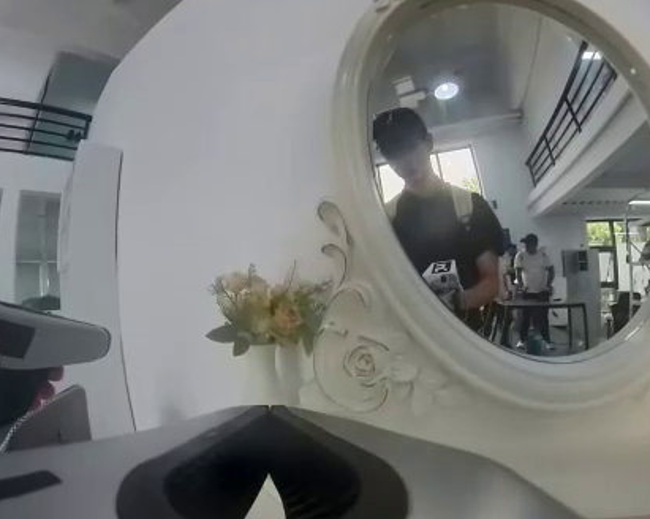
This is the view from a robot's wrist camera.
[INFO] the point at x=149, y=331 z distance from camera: 69.1 cm
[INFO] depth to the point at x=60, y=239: 98.9 cm
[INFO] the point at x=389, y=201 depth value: 31.7 cm
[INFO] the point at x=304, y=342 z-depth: 40.6 cm
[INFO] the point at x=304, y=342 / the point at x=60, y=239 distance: 178.8 cm
